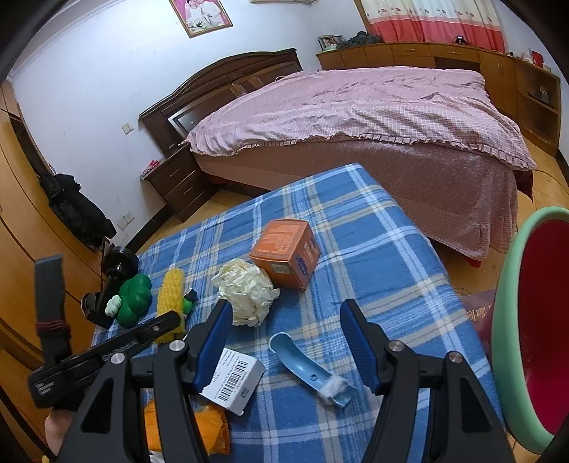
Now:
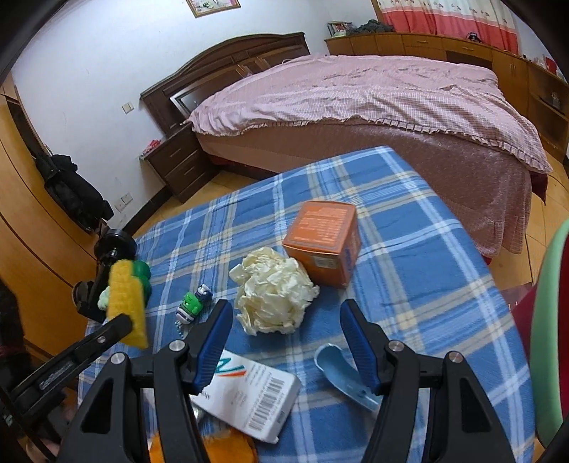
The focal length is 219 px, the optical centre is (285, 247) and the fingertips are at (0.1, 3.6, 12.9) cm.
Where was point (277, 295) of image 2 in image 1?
[240, 294]
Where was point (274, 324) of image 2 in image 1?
[241, 318]
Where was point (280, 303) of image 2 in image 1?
[243, 300]
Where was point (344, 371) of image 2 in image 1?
[298, 357]
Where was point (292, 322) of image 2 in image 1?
[256, 316]
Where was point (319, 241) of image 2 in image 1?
[275, 252]
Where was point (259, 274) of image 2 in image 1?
[228, 278]
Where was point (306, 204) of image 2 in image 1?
[270, 223]
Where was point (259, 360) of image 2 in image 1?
[233, 349]
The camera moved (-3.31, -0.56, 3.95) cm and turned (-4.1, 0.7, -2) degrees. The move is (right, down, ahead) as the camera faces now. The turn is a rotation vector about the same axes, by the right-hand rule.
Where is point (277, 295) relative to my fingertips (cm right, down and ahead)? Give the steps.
Same point in image 1: (240, 294)
Lens distortion: small
Corrected for the turn = (240, 294) rotated by (4.1, -0.7, 2) degrees = (236, 276)
Parallax in x = 236 − 277 = -41 px
Pixels from centre = 236 − 285 = -49 px
Depth = (focal length × move right − pixels from centre × move ahead) / parallax = (219 × (-3.31) − (-49) × 3.95) / (-41) = (-724.89 − (-193.55)) / (-41) = -531.34 / (-41) = 13.0 cm
Right of the camera = (x − centre x) × depth / focal length = (277 − 285) × 13.0 / 219 = -0.5 cm
Down from the camera = (y − centre y) × depth / focal length = (295 − 247) × 13.0 / 219 = 2.8 cm
Offset = (right, down, depth) − fingertips = (-0.5, 2.8, 13.0) − (0.1, 3.6, 12.9) = (-0.6, -0.8, 0.1) cm
Between the fingers? yes
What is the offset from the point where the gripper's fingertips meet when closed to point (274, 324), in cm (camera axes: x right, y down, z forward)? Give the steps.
Same point in image 1: (241, 318)
Lens distortion: small
Corrected for the turn = (241, 318) rotated by (4.1, -0.7, 2) degrees = (237, 300)
Parallax in x = 237 − 274 = -37 px
Pixels from centre = 237 − 285 = -48 px
Depth = (focal length × move right − pixels from centre × move ahead) / parallax = (219 × (-3.31) − (-48) × 3.95) / (-37) = (-724.89 − (-189.6)) / (-37) = -535.29 / (-37) = 14.5 cm
Right of the camera ≈ -0.8 cm
Down from the camera ≈ 5.3 cm
Offset = (right, down, depth) − fingertips = (-0.8, 5.3, 14.5) − (0.1, 3.6, 12.9) = (-0.9, 1.7, 1.6) cm
Between the fingers? no
